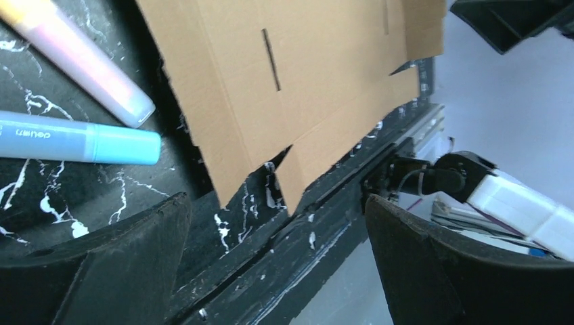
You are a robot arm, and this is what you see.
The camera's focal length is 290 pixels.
how far left or right do the fingers have to go to be in line with the blue marker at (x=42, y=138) Answer: 0.126 m left
How far away is the brown cardboard paper box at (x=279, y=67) from the hand's fingertips? Answer: 0.186 m
How far is the slit at (x=264, y=30) from the end effector fingertips? Answer: 0.190 m
